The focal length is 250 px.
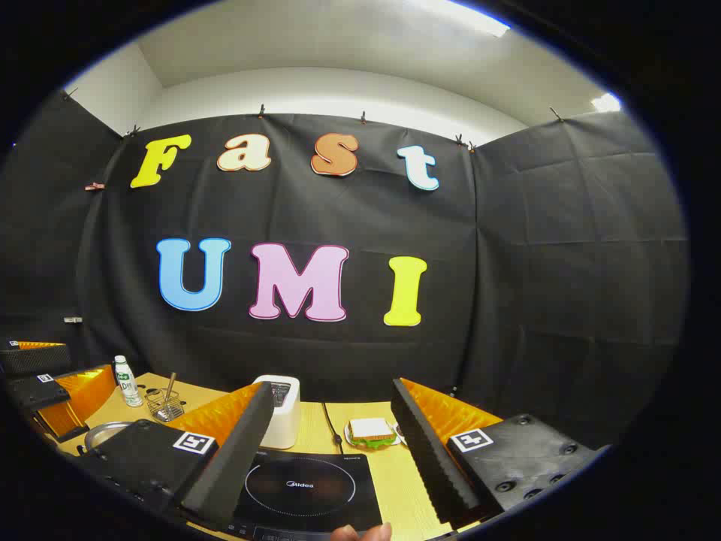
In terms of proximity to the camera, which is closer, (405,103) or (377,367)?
(377,367)

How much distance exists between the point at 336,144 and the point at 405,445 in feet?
4.375

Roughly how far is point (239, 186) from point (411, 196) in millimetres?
759

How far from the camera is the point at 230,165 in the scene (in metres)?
0.863

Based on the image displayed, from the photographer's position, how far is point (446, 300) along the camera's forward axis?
3.304 feet

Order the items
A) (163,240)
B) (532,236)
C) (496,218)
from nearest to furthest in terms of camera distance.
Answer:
(163,240)
(532,236)
(496,218)

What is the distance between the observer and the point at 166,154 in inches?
29.05

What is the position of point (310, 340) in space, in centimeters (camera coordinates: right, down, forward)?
(-18.6, 30.4, 87.5)

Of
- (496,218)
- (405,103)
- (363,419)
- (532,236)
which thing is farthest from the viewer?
(405,103)

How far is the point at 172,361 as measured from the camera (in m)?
0.704

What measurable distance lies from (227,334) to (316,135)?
110.0 centimetres

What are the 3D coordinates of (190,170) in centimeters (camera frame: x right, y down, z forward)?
(-72.5, -51.0, 78.2)

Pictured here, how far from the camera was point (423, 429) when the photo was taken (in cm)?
8.0

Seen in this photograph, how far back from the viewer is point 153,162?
0.713m

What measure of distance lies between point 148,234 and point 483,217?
5.036 ft

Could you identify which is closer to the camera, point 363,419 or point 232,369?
point 363,419

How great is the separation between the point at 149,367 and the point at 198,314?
388 millimetres

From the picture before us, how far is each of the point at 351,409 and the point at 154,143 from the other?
1619 mm

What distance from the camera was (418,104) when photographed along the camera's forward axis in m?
1.298

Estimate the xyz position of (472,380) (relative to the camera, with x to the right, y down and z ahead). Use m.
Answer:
(0.532, 0.557, 0.917)

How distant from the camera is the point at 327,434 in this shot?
0.521 m

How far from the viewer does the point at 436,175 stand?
110.5 cm
